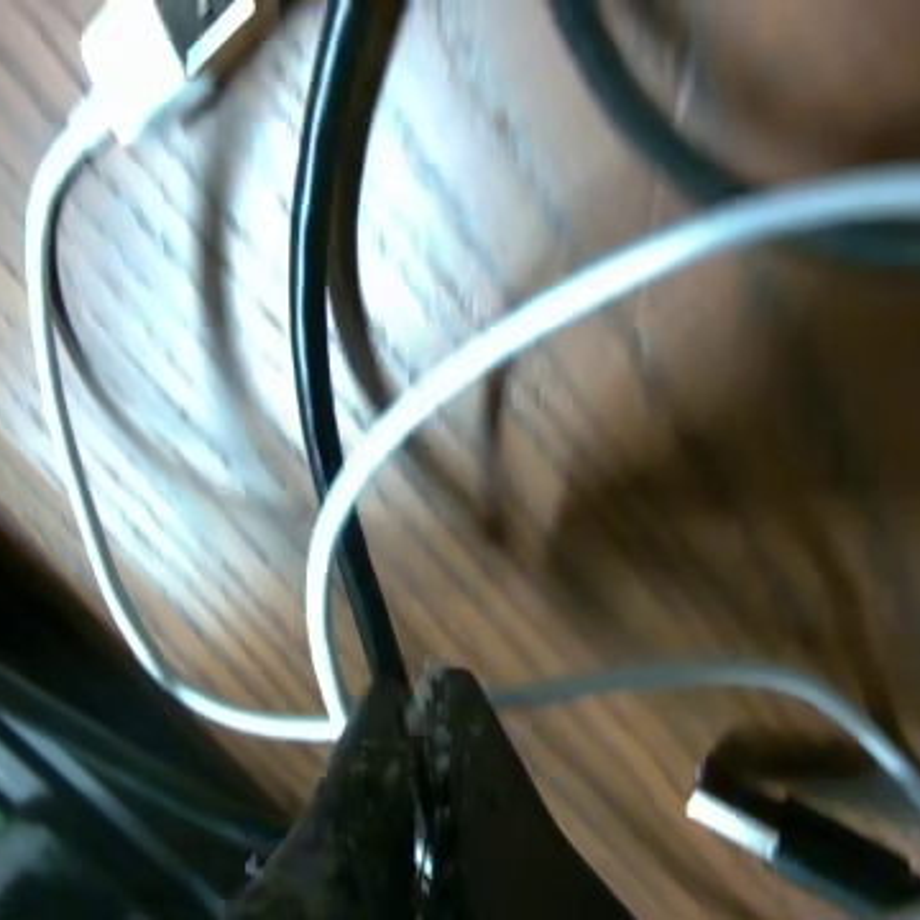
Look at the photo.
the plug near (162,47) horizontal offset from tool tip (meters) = left: 0.03
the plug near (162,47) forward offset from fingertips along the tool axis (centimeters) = 4
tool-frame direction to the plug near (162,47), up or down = up
